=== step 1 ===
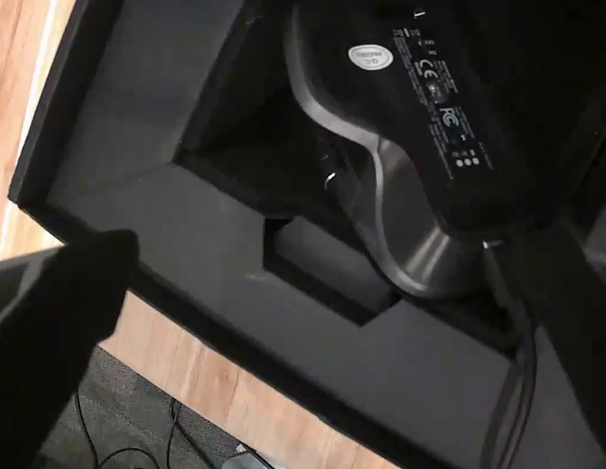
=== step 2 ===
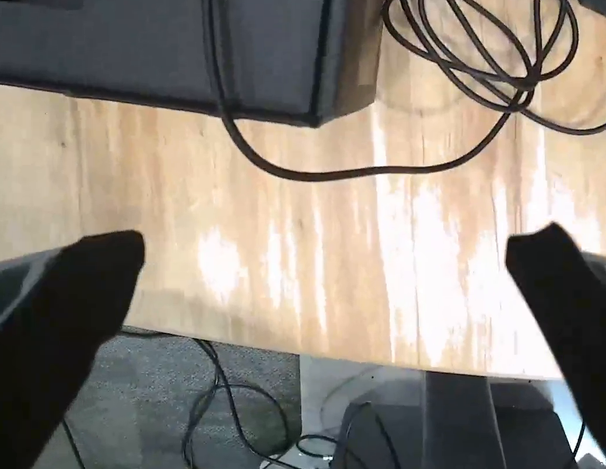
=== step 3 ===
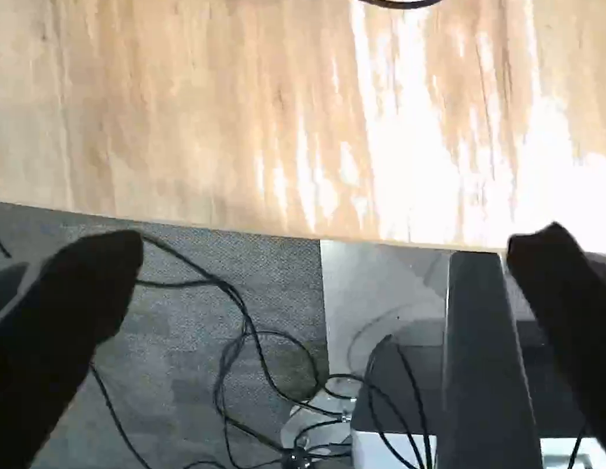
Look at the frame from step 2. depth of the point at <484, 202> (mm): 313
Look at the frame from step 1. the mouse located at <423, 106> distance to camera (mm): 176
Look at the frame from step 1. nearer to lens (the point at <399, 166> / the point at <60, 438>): point at <399, 166>
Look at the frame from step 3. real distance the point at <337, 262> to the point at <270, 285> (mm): 196
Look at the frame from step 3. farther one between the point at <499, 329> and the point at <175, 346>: point at <175, 346>
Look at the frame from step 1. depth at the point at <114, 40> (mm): 185
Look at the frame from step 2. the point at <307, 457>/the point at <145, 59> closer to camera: point at <145, 59>
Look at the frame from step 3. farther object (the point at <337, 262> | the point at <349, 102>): point at <337, 262>
